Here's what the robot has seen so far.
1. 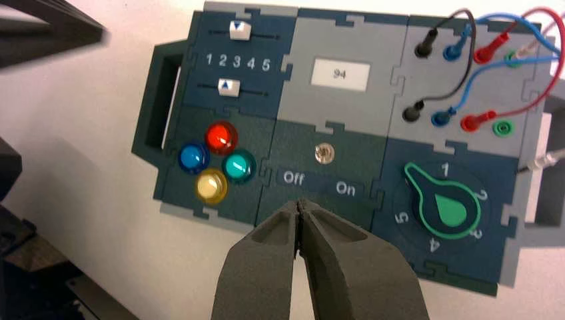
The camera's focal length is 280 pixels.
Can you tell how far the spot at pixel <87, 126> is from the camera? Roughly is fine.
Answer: 16 inches.
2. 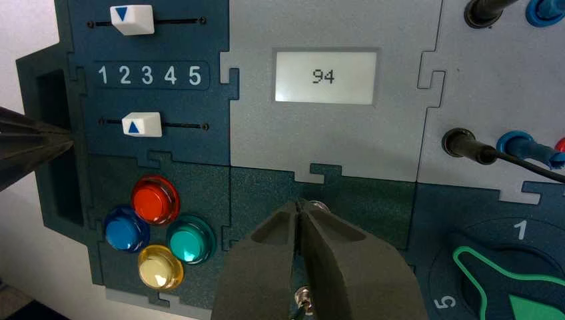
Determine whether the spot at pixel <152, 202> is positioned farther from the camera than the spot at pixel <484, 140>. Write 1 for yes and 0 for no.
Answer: 1
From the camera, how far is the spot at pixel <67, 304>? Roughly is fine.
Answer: 13 inches.
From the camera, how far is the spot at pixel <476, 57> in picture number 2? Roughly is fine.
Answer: 5 inches.
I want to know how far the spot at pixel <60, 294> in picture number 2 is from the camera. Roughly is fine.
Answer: 13 inches.
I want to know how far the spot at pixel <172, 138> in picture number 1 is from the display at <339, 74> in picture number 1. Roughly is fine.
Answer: 7 inches.
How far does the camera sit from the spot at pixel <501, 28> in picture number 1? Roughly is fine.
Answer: 9 inches.
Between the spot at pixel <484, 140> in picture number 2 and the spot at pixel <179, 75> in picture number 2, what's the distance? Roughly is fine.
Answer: 6 inches.
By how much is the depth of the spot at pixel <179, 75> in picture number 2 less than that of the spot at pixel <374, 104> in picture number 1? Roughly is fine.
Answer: 3 inches.
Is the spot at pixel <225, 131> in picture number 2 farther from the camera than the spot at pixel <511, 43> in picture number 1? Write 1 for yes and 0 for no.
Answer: 0
